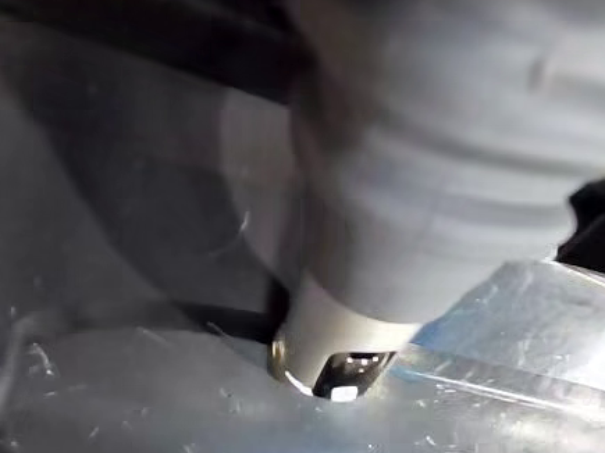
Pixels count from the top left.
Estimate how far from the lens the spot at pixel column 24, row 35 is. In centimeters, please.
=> 9.4 centimeters
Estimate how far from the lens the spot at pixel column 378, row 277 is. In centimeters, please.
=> 7.5 centimeters
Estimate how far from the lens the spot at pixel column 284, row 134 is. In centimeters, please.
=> 10.0 centimeters
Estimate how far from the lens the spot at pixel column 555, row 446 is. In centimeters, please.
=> 11.9 centimeters
